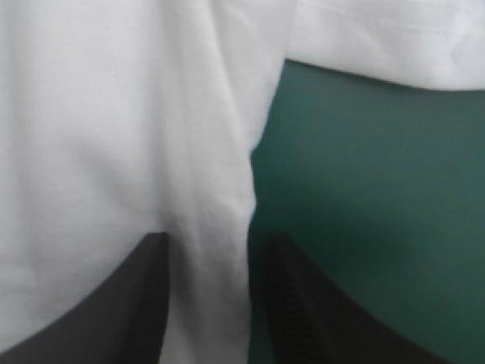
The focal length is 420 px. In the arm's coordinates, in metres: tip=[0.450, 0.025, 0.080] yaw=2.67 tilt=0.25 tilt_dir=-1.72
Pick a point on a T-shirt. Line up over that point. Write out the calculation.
T-shirt: pixel (108, 94)
Where the gripper would land: (218, 264)
Error right in the picture ≈ -0.033 m
Error up in the picture ≈ 0.048 m
Picture right, in the arm's axes = (cos(yaw), sin(yaw)) = (cos(2.67), sin(2.67)) = (-0.891, 0.454)
Picture up, in the arm's axes = (-sin(yaw), cos(yaw)) = (-0.454, -0.891)
Move = error right × picture right + error up × picture up = -0.033 × (-0.891, 0.454) + 0.048 × (-0.454, -0.891) = (0.008, -0.058) m
New position = tip + move = (0.450, 0.025) + (0.008, -0.058) = (0.458, -0.033) m
Distance to move = √(0.008² + (-0.058)²) = 0.059 m
Already lined up (within 0.02 m)? 0.059 ≥ 0.02, so no
